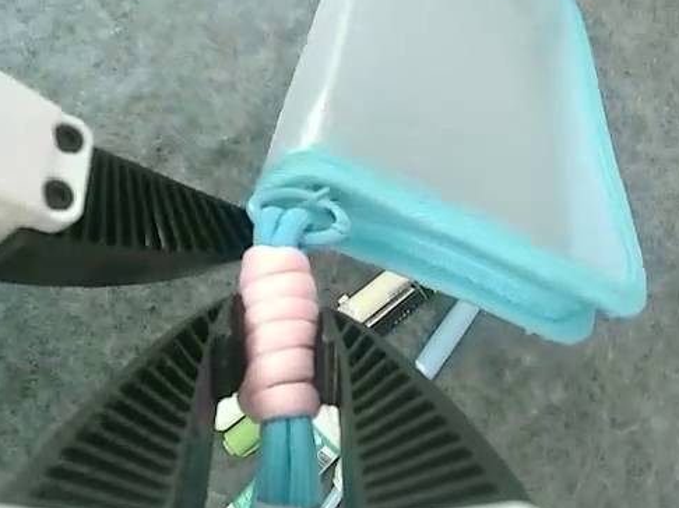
please estimate depth for point column 83, row 484
[meters]
0.08 meters
Which one is closer to the lens, point column 289, row 242 or point column 16, row 247, in this image?
point column 16, row 247
Could you tell me how far apart point column 83, row 484 and point column 654, row 194 really are? [meters]
0.31 meters
Estimate the distance from the camera to point column 646, row 212. [meters]
0.32 meters
How far is point column 654, row 194 from where the picture was taken? [meters]
0.32 meters
